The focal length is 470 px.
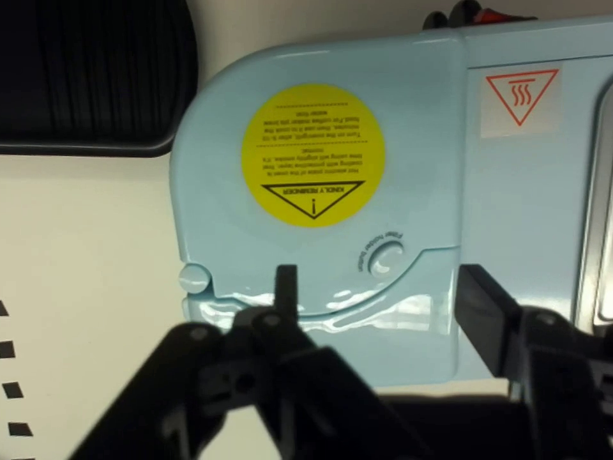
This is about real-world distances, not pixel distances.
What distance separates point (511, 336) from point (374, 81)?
12.2 cm

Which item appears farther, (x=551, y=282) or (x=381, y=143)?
(x=551, y=282)

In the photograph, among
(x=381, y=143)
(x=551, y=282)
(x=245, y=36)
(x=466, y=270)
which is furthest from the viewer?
(x=245, y=36)

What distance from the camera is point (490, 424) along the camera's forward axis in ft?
0.298

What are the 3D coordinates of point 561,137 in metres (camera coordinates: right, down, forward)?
(0.116, -0.042, 0.218)

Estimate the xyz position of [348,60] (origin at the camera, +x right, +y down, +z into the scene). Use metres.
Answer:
(0.018, -0.073, 0.202)

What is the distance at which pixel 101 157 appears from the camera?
41.0 centimetres

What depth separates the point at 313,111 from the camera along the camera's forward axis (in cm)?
20.8

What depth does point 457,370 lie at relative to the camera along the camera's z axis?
0.252 metres

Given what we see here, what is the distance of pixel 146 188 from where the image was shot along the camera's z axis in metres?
0.432

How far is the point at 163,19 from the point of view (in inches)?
14.95

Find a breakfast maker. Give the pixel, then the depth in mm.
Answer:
[433, 192], 220 mm

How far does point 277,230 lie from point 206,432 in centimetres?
12.1

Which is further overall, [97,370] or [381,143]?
[97,370]

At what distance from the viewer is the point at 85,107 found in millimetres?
408

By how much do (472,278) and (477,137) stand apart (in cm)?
8.7

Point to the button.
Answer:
[386,259]

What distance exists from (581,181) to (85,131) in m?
0.382

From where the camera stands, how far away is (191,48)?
1.232ft
